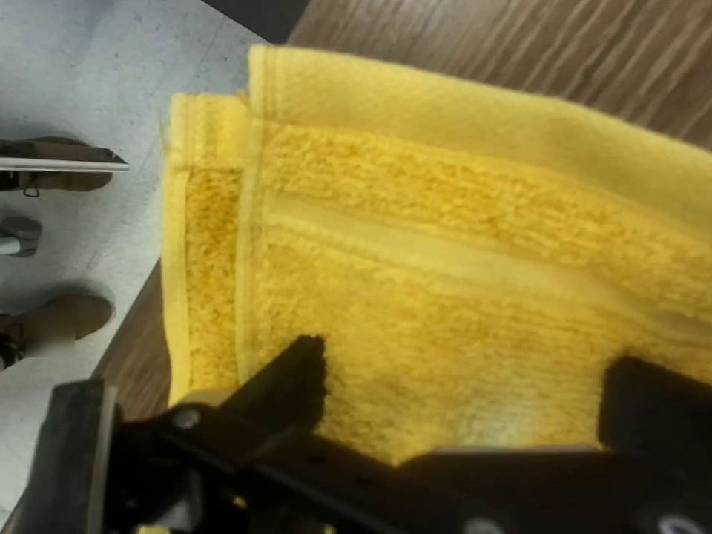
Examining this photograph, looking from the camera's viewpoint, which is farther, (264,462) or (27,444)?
(27,444)

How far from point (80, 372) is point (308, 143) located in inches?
41.04

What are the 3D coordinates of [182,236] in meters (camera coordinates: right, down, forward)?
(-0.045, -0.008, 0.142)

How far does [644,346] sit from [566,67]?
7.1 centimetres

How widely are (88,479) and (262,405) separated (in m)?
0.036

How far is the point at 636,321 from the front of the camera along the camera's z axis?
13.1 cm

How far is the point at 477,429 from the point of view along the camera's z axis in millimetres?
142

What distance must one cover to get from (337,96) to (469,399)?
0.083m

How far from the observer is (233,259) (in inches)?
5.67

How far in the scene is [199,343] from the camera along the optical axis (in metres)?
0.148

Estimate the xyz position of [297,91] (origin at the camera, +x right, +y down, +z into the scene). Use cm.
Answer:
(-1.4, -4.2, 13.1)

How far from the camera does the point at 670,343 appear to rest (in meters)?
0.130

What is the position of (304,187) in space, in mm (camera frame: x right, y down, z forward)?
(-13, -20, 139)

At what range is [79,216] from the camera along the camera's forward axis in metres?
0.977

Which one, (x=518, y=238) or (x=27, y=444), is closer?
(x=518, y=238)

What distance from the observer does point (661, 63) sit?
13.0 centimetres

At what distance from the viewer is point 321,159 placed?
0.448ft

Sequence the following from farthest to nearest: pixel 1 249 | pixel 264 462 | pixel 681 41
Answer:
pixel 1 249 > pixel 681 41 > pixel 264 462

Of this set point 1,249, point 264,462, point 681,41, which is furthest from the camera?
point 1,249

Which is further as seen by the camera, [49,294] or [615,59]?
[49,294]

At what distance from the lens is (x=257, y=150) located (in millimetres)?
137

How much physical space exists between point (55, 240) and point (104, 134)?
0.220 m

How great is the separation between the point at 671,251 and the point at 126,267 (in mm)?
979
